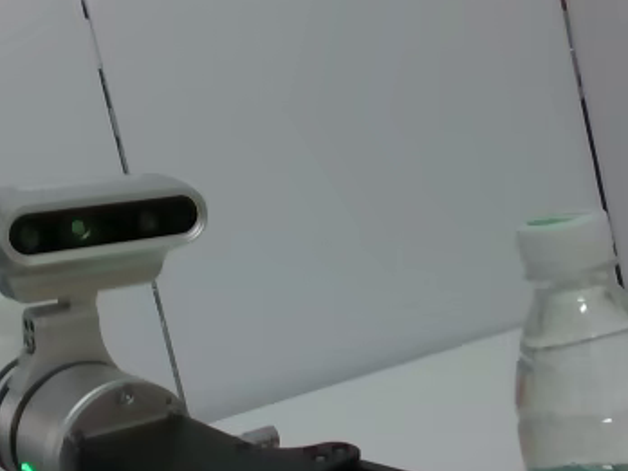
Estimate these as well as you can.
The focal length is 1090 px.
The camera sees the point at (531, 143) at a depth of 95.4 cm.
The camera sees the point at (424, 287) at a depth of 94.4 cm.
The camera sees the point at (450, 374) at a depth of 87.0 cm.
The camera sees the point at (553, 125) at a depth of 95.7 cm.
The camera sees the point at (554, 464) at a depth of 38.1 cm.
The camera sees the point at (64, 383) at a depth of 43.3 cm.
